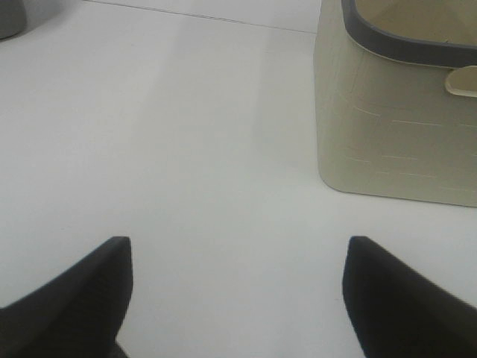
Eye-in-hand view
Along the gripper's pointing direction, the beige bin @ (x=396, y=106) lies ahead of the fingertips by 218 millimetres.
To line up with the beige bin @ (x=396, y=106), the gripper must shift right.
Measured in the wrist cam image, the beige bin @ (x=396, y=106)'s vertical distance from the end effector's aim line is 5 millimetres up.
